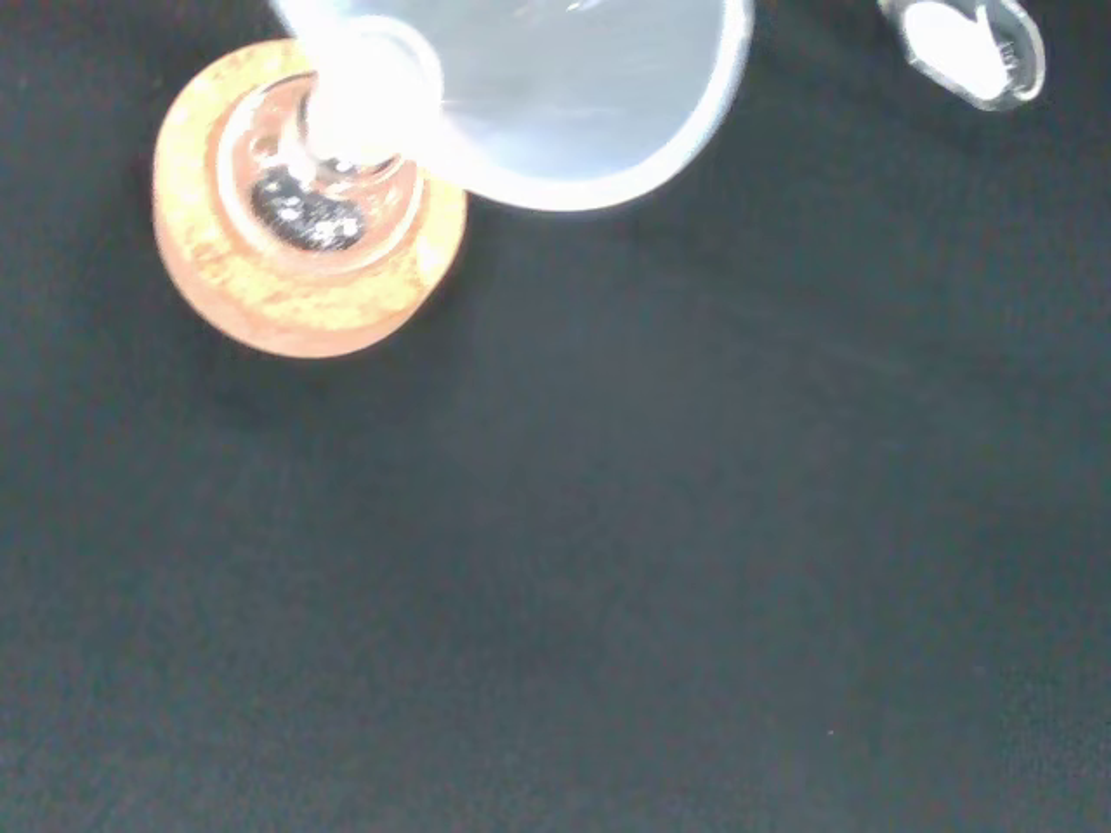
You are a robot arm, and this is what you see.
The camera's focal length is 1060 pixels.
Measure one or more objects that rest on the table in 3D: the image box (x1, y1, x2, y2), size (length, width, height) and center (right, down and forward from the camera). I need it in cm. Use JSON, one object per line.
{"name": "round cork ring", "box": [153, 40, 467, 357], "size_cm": [7.7, 6.6, 3.3], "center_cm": [-7.0, -5.1, 28.5]}

